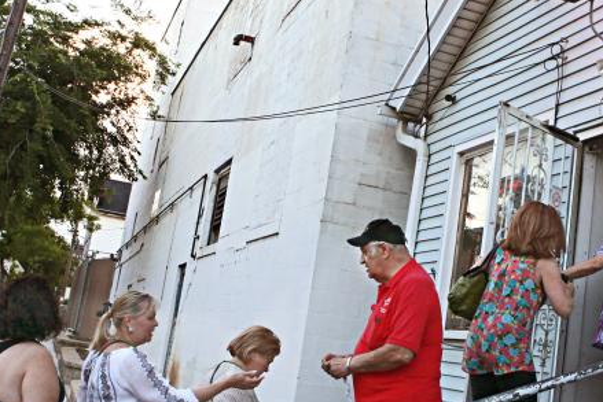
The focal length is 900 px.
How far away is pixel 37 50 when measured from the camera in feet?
67.2

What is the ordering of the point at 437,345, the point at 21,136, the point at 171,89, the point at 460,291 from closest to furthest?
1. the point at 437,345
2. the point at 460,291
3. the point at 21,136
4. the point at 171,89

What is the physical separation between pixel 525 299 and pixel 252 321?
716 cm

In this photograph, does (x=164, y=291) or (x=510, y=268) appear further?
(x=164, y=291)

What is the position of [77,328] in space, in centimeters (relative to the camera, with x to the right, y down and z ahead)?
(-997, 566, 4214)

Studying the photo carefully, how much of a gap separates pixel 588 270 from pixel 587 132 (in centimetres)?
134

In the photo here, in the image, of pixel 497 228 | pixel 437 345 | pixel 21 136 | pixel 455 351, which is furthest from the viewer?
pixel 21 136

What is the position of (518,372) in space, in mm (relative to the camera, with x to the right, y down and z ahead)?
(1146, 902, 4732)

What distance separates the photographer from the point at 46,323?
370 cm

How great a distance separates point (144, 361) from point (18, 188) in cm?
1767

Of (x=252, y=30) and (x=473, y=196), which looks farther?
(x=252, y=30)

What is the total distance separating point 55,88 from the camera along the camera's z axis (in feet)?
69.7

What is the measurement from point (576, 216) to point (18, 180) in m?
16.7

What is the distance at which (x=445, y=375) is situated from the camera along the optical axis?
7.60m

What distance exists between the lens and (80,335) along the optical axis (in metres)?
38.2

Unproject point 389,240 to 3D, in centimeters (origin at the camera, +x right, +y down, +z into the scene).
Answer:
(43, 19, 438)

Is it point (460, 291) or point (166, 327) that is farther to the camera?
point (166, 327)

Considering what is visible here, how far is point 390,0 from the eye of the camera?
33.8 ft

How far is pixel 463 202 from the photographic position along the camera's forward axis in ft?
26.4

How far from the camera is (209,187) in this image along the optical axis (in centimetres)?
1716

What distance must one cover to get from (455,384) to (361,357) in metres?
3.48

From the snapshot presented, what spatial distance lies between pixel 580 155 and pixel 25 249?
39.7m

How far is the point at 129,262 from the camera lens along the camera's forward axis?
31.0 metres
